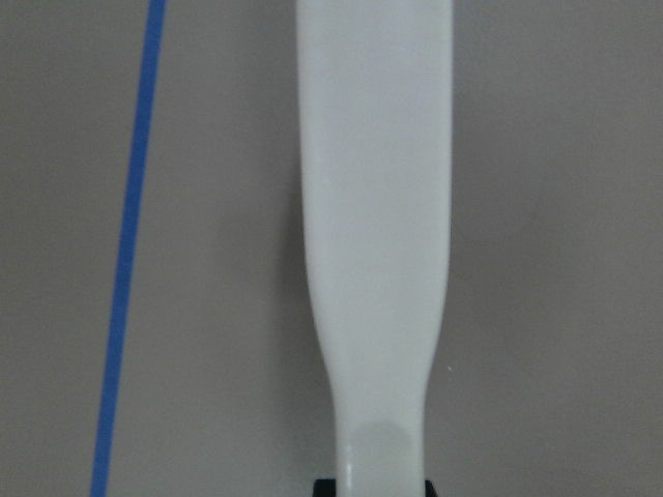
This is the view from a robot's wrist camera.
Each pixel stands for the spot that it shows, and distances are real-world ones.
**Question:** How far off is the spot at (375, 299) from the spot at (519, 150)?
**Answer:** roughly 6.7 in

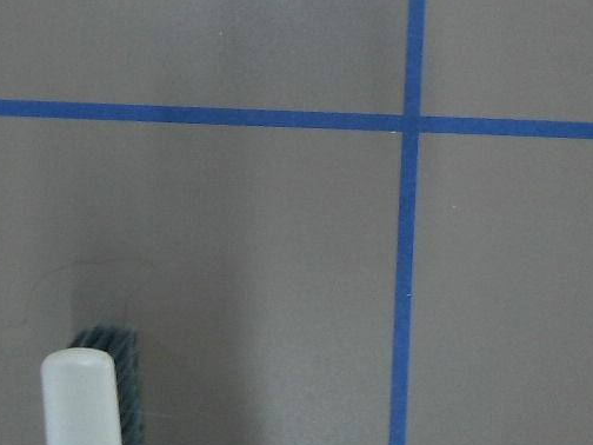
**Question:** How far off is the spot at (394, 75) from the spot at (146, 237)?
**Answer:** roughly 7.0 in

